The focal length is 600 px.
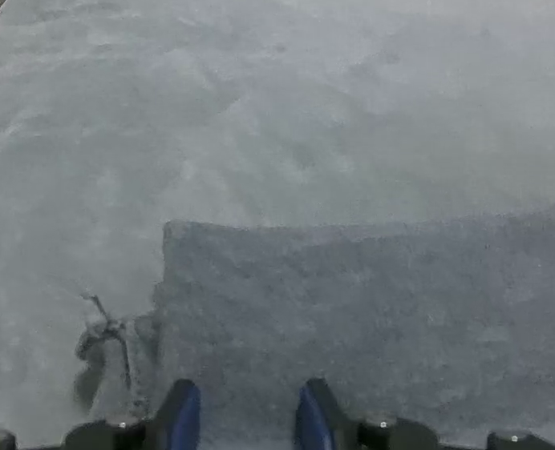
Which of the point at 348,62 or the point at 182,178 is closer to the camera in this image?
the point at 182,178

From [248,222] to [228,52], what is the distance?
0.801 feet

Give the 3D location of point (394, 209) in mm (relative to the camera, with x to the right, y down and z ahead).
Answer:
(55, -8, 277)

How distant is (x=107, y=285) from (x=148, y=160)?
10.3cm

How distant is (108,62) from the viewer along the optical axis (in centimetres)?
45.4

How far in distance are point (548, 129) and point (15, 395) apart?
1.089 feet

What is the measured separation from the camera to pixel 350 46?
0.479 metres

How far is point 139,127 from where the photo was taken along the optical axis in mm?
351

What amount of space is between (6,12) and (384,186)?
0.612 metres

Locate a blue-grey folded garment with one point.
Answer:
[459,313]

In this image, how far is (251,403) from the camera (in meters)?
0.144

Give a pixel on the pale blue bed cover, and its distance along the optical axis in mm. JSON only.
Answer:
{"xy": [233, 66], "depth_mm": 438}

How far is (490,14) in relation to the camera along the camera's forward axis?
57.7 cm

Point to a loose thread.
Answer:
[105, 337]

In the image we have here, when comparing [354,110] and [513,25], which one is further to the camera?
[513,25]

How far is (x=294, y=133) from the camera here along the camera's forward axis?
0.343 metres

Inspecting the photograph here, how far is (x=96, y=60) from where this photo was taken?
1.505 feet

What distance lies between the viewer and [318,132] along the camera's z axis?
1.124 ft

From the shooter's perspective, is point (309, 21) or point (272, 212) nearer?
point (272, 212)

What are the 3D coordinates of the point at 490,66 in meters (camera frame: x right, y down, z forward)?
(0.170, -0.127, 0.444)
